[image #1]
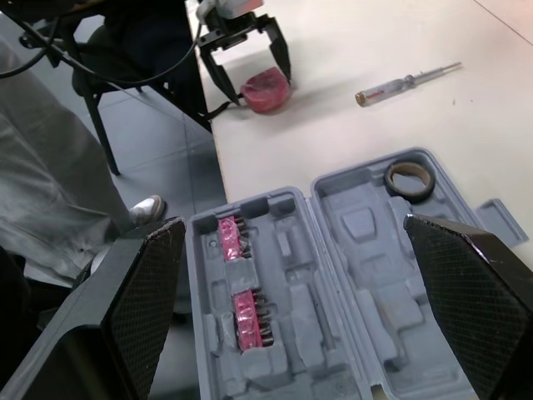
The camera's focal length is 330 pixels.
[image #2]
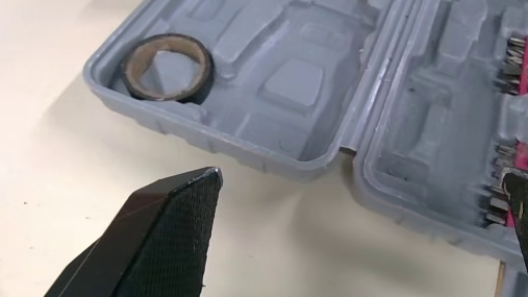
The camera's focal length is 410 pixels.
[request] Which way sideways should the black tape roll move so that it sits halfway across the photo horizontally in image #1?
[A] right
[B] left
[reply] [B]
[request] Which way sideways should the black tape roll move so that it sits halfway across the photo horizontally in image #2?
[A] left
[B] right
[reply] [B]
